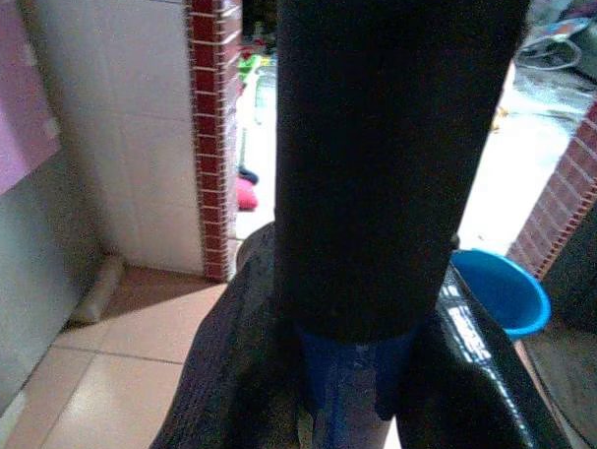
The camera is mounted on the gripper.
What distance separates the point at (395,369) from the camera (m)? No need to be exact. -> 0.06 meters
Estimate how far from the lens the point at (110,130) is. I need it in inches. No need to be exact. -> 38 inches
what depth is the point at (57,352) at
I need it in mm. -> 983 millimeters
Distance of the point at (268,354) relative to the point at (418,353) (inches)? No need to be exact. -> 1 inch
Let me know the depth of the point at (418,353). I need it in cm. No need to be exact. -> 6 centimeters
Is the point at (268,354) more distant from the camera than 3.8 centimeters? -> yes
